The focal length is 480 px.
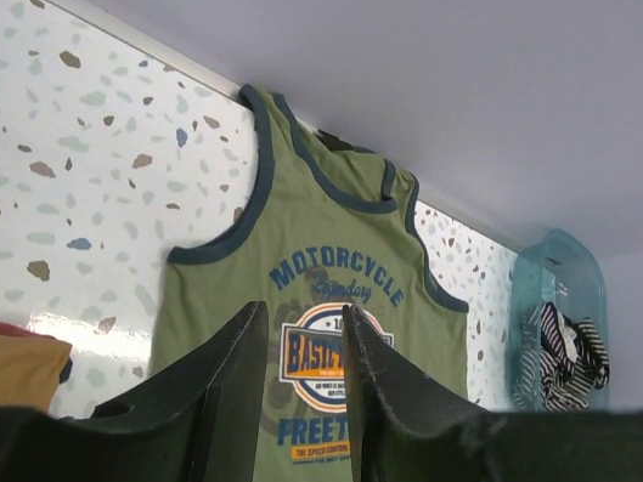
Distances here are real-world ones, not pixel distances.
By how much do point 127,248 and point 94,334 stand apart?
8.3 cm

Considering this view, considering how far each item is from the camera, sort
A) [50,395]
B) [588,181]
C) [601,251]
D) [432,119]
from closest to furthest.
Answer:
[50,395], [432,119], [588,181], [601,251]

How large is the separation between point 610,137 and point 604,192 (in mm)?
152

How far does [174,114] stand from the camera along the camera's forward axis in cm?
50.7

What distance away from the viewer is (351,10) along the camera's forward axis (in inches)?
17.78

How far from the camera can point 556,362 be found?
32.22 inches

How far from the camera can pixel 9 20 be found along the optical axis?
0.42 m

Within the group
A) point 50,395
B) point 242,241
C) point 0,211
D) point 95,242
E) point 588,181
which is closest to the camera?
point 50,395

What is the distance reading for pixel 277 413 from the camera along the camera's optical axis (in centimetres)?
51.7

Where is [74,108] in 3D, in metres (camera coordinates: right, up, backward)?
(-0.232, 0.125, -0.444)

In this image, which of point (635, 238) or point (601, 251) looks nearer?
point (635, 238)

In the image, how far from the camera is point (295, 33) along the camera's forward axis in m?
0.49

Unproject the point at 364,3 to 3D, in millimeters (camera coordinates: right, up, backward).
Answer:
(40, 226, -442)

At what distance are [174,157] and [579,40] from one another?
42.1 centimetres

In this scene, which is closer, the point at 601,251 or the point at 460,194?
the point at 460,194

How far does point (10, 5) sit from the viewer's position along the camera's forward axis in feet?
1.40

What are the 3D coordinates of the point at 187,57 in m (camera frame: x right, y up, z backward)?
(-0.151, 0.207, -0.532)

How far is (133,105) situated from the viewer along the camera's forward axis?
1.574ft

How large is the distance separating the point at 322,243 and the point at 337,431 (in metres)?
0.23

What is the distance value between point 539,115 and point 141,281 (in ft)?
1.59

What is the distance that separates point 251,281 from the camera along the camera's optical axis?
0.53 m

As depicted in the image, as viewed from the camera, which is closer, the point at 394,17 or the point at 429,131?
the point at 394,17

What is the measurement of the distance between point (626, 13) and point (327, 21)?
274mm
